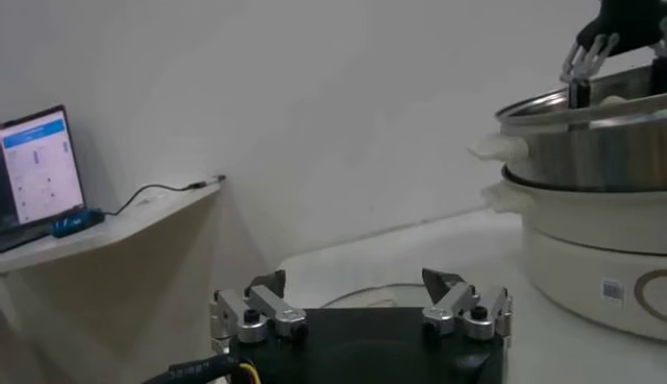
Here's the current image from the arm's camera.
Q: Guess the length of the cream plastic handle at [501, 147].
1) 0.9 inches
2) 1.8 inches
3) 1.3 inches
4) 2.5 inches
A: 4) 2.5 inches
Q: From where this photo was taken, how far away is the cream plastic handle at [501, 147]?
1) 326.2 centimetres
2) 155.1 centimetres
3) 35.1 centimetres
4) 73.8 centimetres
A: 3) 35.1 centimetres
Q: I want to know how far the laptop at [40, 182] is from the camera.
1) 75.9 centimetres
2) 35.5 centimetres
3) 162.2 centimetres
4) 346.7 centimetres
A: 1) 75.9 centimetres
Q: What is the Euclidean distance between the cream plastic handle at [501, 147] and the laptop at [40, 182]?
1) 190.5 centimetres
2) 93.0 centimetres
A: 2) 93.0 centimetres
